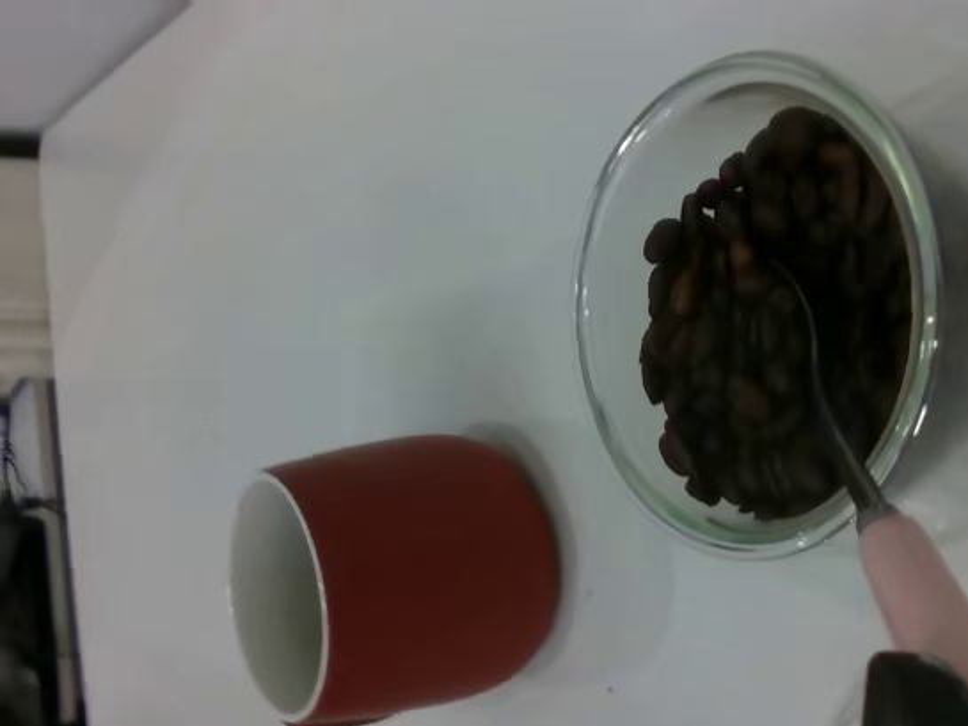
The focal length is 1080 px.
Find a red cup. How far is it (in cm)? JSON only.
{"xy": [396, 581], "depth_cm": 32.2}
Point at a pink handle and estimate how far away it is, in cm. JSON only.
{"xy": [933, 620], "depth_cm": 13.2}
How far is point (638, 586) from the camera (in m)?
0.34
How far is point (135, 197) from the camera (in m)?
0.68
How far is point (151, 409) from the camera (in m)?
0.69
